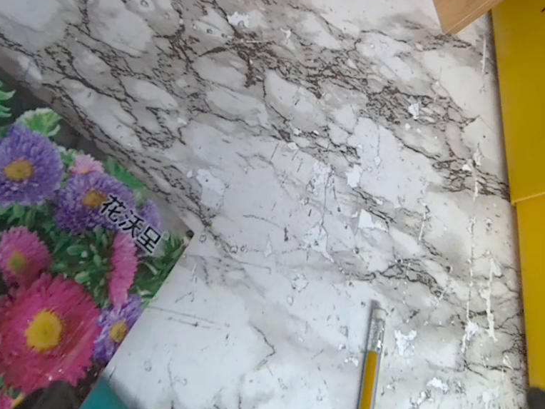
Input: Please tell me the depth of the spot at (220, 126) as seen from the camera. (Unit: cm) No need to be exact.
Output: about 23 centimeters
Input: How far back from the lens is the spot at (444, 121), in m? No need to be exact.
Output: about 0.30 meters
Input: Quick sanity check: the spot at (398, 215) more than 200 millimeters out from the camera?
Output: yes
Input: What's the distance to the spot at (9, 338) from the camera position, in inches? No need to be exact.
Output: about 7 inches
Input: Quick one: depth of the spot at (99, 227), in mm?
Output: about 186 millimeters
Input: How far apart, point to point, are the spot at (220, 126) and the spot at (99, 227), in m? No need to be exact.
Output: about 0.07 meters
